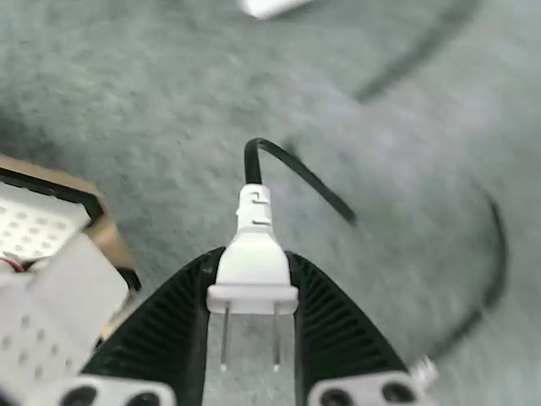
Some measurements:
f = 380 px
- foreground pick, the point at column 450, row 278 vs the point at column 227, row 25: point at column 227, row 25
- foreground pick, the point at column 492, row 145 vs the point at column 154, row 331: point at column 154, row 331
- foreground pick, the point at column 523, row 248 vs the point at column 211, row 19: point at column 211, row 19
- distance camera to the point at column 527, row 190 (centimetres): 19
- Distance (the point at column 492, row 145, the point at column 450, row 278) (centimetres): 8
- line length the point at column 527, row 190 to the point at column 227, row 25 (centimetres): 17
